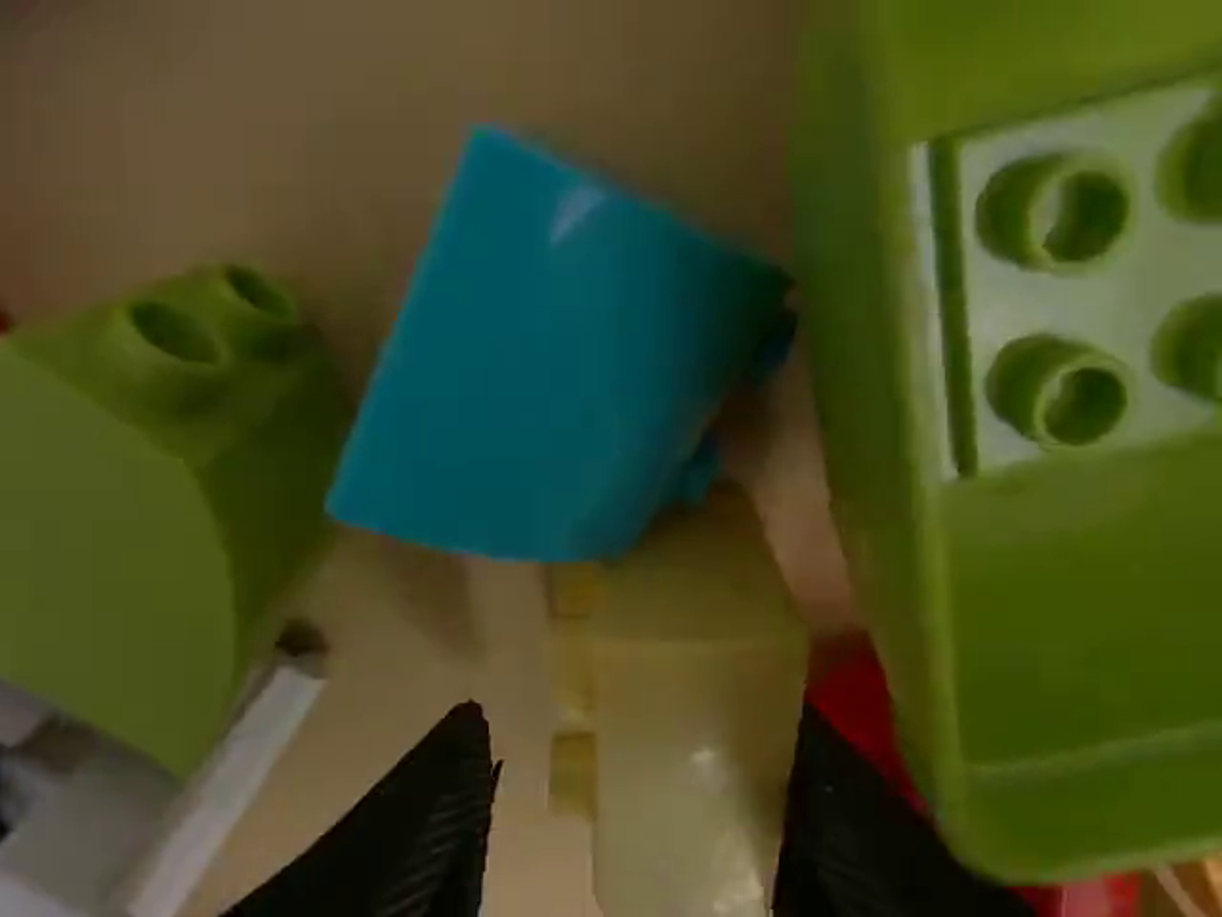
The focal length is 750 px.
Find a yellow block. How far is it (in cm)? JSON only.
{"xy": [697, 707], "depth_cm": 7.1}
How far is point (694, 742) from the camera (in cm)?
7.3
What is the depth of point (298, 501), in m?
0.076
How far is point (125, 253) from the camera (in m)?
0.082
